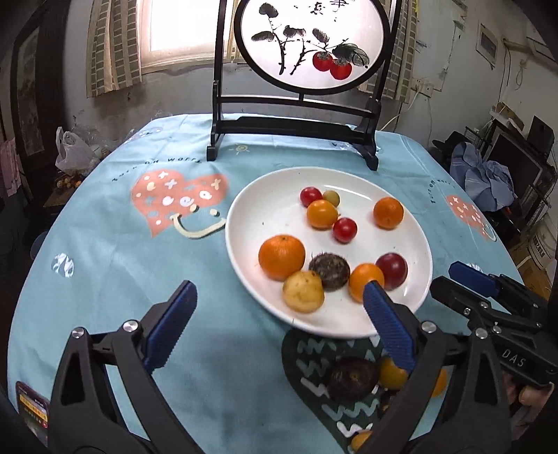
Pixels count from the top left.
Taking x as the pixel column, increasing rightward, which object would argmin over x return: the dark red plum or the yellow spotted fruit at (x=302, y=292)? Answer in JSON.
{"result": "the yellow spotted fruit"}
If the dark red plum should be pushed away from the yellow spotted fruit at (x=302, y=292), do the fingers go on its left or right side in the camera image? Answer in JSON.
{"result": "left"}
